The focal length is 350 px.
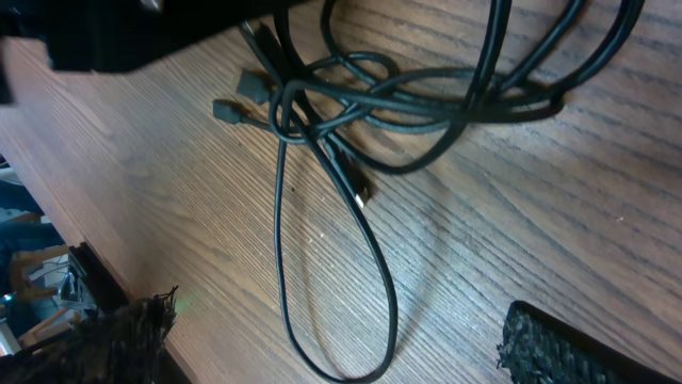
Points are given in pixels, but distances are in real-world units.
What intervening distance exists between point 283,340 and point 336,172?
0.483 feet

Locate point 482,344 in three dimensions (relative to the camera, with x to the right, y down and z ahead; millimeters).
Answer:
(68, 73, 163)

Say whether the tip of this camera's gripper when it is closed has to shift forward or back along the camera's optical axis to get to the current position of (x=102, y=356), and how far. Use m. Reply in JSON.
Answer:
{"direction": "back", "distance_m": 0.025}

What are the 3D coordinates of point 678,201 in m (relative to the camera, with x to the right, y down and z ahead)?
(0.109, 0.003, 0.110)

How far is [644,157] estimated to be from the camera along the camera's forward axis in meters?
0.11

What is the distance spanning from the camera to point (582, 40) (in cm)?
11.4

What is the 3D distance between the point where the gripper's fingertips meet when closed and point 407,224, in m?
0.09

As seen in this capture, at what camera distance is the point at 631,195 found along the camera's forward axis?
0.12 meters

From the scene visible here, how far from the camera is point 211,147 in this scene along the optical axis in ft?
0.81

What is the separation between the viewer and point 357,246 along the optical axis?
192 millimetres

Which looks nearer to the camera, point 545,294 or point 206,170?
point 545,294

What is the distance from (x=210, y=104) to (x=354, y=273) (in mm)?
147

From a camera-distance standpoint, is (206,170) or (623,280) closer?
(623,280)

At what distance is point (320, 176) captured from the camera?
19.4 centimetres

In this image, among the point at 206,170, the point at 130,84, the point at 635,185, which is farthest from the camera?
the point at 130,84

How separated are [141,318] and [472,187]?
0.13 metres

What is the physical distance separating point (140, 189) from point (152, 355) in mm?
279

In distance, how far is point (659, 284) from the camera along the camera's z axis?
11.9 cm

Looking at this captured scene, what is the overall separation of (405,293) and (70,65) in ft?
0.54

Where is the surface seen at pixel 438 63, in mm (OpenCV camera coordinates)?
(41, -52, 142)

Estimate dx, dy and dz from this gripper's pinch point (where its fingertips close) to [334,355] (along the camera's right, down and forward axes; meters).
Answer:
(-0.003, 0.073, 0.131)

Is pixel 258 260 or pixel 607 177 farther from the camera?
pixel 258 260

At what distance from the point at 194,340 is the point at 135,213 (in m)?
0.14

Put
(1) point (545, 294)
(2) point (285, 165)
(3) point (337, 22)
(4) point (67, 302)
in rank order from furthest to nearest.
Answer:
(4) point (67, 302), (2) point (285, 165), (3) point (337, 22), (1) point (545, 294)

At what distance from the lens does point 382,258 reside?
0.595 ft

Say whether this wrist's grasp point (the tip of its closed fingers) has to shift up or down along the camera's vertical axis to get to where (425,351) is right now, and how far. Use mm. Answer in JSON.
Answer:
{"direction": "down", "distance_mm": 50}

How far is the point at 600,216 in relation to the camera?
123 millimetres
